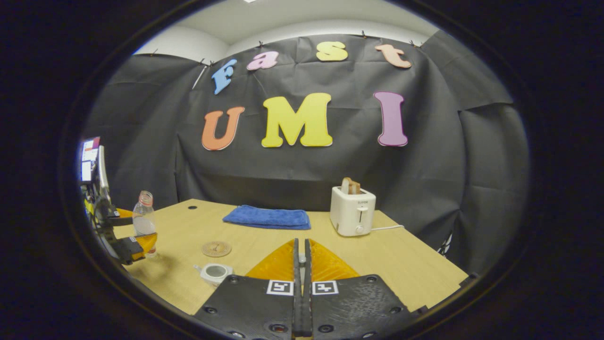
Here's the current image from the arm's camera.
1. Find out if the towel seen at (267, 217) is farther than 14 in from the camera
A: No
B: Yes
B
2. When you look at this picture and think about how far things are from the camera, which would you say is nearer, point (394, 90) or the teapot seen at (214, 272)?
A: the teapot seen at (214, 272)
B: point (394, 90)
A
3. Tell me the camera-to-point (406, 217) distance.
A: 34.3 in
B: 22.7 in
B
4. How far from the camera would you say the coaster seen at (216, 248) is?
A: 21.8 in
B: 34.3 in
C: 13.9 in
C
